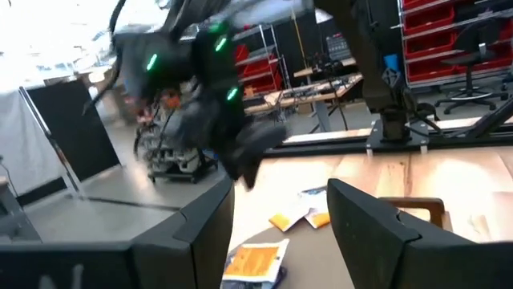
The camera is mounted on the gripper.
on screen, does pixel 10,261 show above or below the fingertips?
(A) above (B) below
B
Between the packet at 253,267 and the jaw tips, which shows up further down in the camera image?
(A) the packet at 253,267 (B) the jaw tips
A
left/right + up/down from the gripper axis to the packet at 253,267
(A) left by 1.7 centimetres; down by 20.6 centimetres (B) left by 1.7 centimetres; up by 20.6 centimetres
A
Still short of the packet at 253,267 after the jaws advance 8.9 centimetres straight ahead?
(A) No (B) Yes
B
